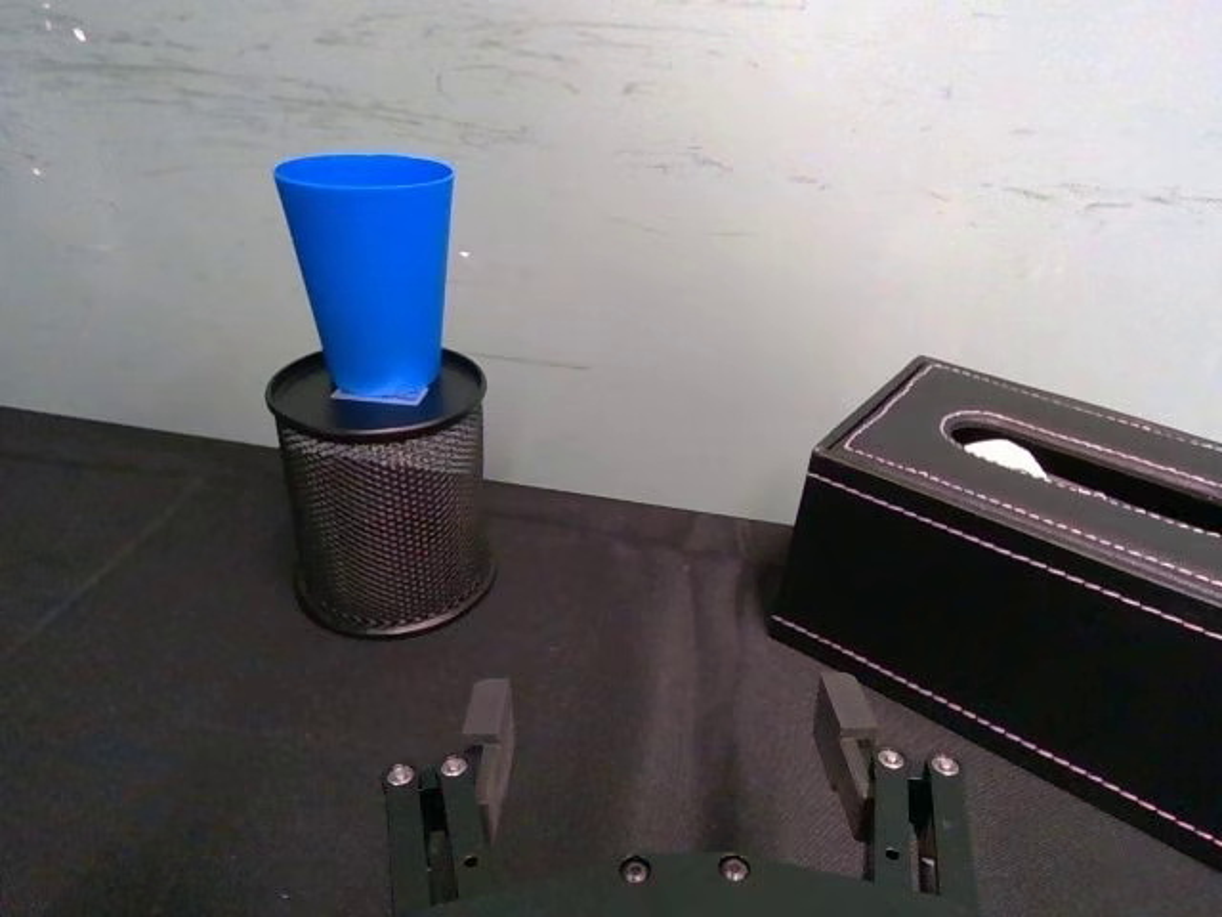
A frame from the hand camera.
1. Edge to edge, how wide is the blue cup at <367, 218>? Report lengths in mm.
51 mm
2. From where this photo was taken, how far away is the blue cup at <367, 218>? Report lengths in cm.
25.2 cm
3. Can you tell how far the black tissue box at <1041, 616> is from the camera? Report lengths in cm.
25.0 cm
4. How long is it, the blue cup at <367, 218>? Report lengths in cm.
9.4 cm
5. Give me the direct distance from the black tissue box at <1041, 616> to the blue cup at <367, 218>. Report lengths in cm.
26.3 cm
